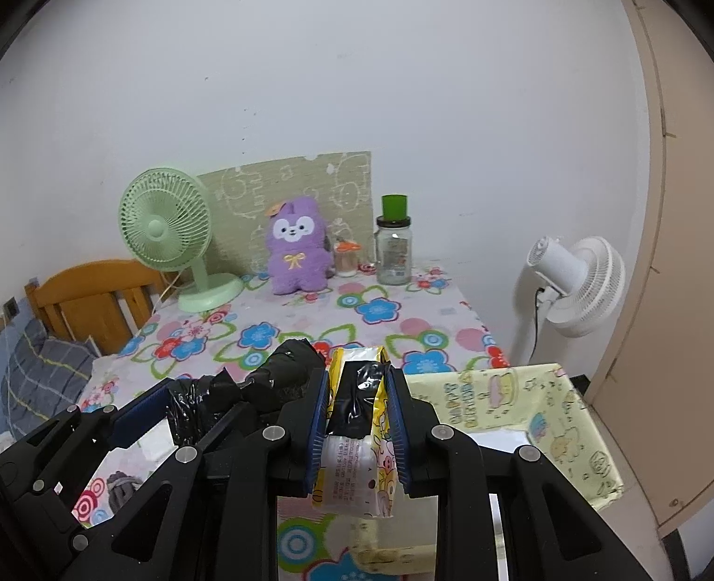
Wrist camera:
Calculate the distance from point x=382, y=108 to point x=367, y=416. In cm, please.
about 66.8 cm
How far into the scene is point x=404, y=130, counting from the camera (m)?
about 0.598 m
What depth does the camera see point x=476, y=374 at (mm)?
about 231 mm
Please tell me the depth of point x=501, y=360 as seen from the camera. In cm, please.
about 37.7 cm
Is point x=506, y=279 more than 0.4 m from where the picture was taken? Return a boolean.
true
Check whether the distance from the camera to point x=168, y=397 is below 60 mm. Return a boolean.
false
